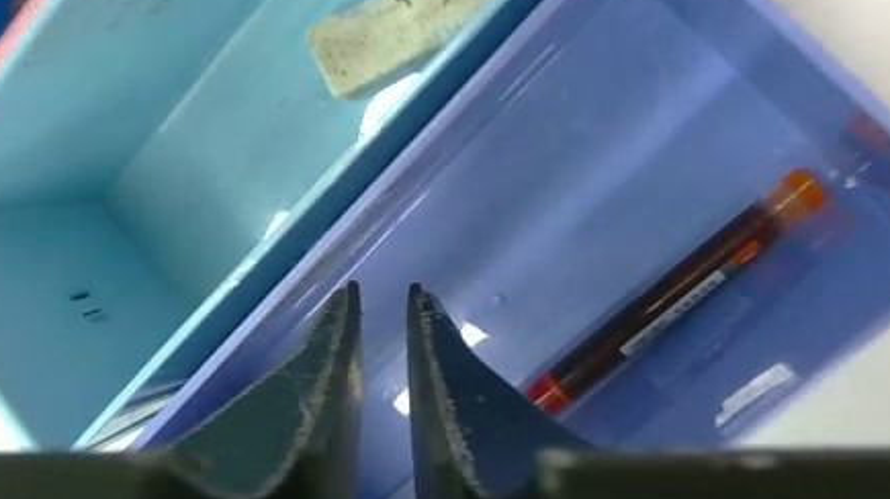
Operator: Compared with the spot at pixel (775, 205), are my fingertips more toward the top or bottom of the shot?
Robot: bottom
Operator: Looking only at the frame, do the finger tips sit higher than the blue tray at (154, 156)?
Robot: no
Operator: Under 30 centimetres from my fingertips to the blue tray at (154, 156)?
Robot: yes
